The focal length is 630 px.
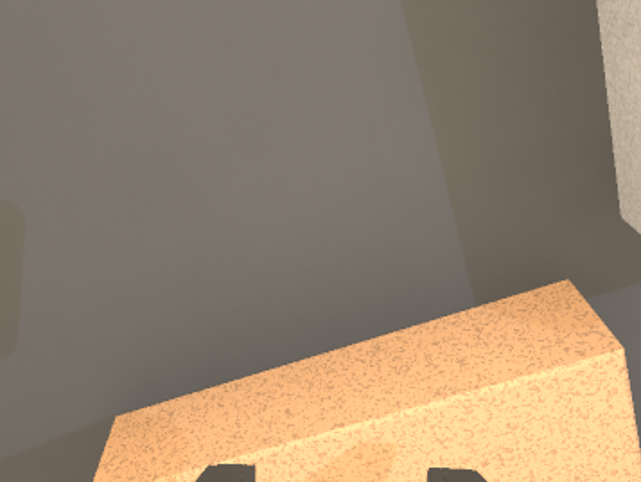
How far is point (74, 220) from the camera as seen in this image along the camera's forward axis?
129mm

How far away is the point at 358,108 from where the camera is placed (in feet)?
0.40

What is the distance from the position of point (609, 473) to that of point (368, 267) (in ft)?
0.21

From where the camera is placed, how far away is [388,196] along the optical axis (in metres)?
0.13

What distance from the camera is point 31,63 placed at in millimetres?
115

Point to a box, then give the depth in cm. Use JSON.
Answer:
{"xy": [379, 437], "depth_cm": 12.4}

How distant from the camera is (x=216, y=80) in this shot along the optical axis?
0.12 metres

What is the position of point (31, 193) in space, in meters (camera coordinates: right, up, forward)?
(-0.060, 0.010, 0.126)

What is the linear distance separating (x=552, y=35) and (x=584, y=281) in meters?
0.06

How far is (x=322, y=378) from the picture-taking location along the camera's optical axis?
13.9 cm

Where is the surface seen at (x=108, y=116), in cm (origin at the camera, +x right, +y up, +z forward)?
(-4.1, 2.4, 12.0)

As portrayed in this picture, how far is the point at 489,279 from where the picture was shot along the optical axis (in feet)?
0.46

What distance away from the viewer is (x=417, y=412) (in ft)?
0.40
